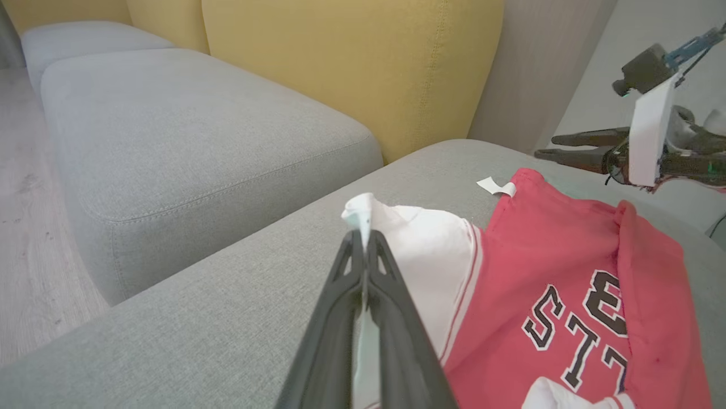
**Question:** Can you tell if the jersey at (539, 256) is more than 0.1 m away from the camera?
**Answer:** Yes

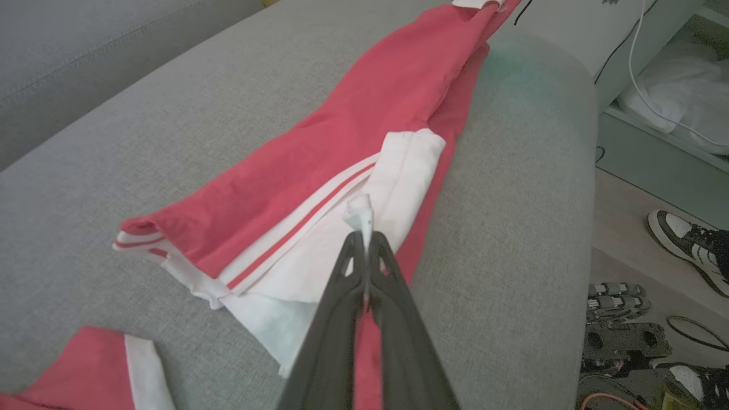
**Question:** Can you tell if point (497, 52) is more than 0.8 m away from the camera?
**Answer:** No

